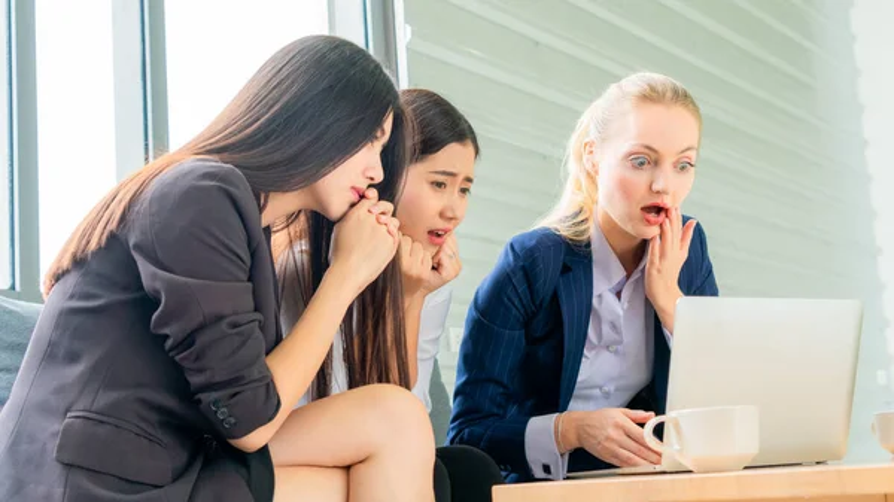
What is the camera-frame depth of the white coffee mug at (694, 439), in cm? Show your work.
Edges: (644, 439), (759, 431)
Real size across the view ≈ 10.2 cm
Size in the image = √((759 − 644)² + (439 − 431)²) = 115 px
Focal length ≈ 1040 px
Depth = focal length × real size / size in the image = 1040 × 10.2 / 115 = 92.2 cm
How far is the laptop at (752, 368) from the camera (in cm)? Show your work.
Edges: (668, 381), (854, 381)
Real size across the view ≈ 19.6 cm
Size in the image = 854 − 668 = 186 px
Depth = focal length × real size / size in the image = 1040 × 19.6 / 186 = 109.6 cm
